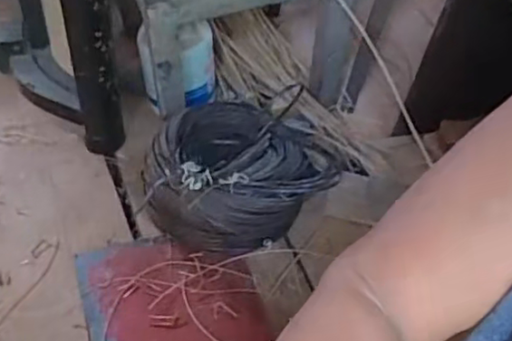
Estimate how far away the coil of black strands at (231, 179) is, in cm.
115.7
